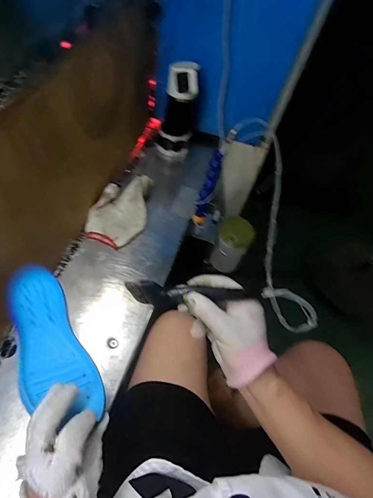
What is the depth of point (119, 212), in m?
0.660
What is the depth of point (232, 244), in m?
0.764
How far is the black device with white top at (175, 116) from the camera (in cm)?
76.6
